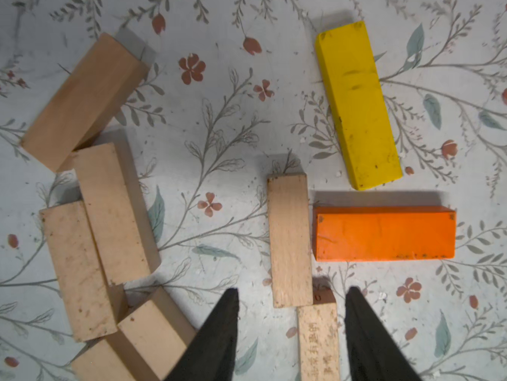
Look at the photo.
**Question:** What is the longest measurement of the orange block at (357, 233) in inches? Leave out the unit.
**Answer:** 3.5

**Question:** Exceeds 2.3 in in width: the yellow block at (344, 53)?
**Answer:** no

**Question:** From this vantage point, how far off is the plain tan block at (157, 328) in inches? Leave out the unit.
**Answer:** 5.8

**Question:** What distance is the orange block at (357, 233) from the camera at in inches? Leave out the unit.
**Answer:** 6.1

